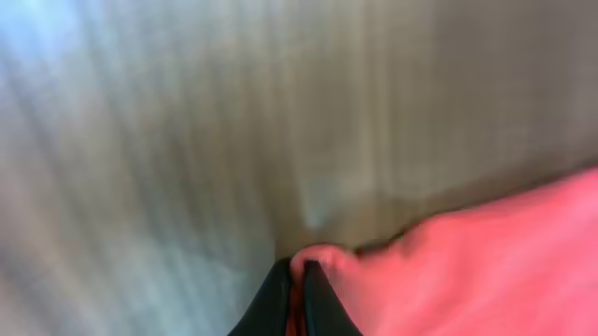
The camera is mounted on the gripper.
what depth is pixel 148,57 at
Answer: 6.8 cm
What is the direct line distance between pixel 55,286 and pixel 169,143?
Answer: 5.4 cm
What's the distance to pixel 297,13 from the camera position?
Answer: 7.1 cm
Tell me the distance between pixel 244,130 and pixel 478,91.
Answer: 6.7 cm
